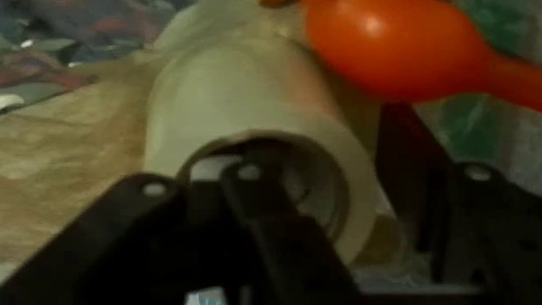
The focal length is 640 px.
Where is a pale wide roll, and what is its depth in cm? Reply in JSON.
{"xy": [240, 97], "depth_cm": 15.7}
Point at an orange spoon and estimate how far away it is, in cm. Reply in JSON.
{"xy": [391, 36], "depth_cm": 17.7}
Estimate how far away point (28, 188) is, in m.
0.202
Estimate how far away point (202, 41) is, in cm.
17.5
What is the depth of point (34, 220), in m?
0.207
